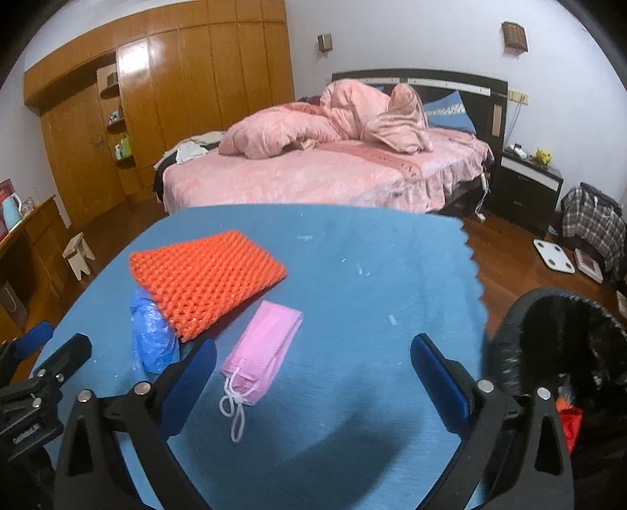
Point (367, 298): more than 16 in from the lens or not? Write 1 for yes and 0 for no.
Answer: 0
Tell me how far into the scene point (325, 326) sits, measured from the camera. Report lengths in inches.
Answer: 8.3 in.
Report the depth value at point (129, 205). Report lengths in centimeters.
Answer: 239.7 cm.
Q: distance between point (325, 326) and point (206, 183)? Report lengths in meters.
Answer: 0.709 m.
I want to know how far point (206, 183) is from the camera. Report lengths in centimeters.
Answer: 71.5 cm.
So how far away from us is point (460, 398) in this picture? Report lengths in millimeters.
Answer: 61 mm.
